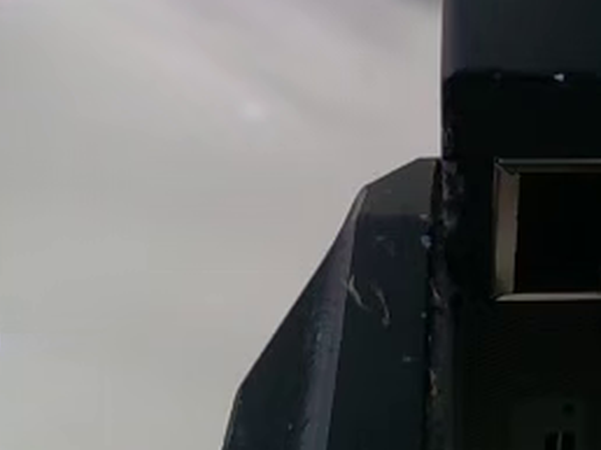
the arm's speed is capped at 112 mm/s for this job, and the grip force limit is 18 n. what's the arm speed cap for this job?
112 mm/s
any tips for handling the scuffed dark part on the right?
keep it from scraping against hard surfaces, since it already has some marks on it.
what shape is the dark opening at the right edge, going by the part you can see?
it looks rectangular, with straight sides and square corners.
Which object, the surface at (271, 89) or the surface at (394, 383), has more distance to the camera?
the surface at (271, 89)
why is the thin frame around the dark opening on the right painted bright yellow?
it isn't yellow, the frame is a silvery metallic colour.
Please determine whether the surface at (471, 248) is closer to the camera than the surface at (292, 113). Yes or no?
yes
